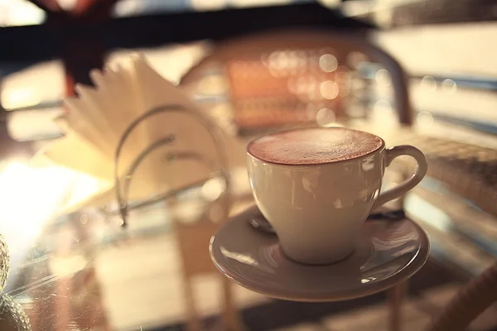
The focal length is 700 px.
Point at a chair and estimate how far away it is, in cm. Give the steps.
Location: (290, 76)
Opposite edges: (180, 81), (404, 74)
Apparent size = √((404 - 180)² + (81 - 74)²) = 224 px
Real size ≈ 40.9 cm
Depth = focal length × real size / apparent size = 700 × 40.9 / 224 = 127.8 cm
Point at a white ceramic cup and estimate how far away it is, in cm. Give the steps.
Location: (326, 200)
Opposite edges: (265, 217), (426, 170)
Apparent size = √((426 - 265)² + (217 - 170)²) = 168 px
Real size ≈ 11.5 cm
Depth = focal length × real size / apparent size = 700 × 11.5 / 168 = 47.9 cm
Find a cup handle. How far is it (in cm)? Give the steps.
Location: (407, 181)
Opposite edges: (378, 206), (416, 148)
Apparent size = √((416 - 378)² + (206 - 148)²) = 69 px
Real size ≈ 5.0 cm
Depth = focal length × real size / apparent size = 700 × 5.0 / 69 = 50.7 cm
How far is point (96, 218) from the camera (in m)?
0.660
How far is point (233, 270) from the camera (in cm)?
48.4
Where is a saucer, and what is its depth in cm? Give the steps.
Location: (319, 282)
Opposite edges: (213, 261), (425, 261)
Apparent size = 425 - 213 = 212 px
Real size ≈ 14.7 cm
Depth = focal length × real size / apparent size = 700 × 14.7 / 212 = 48.5 cm
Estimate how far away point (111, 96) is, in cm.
63.5
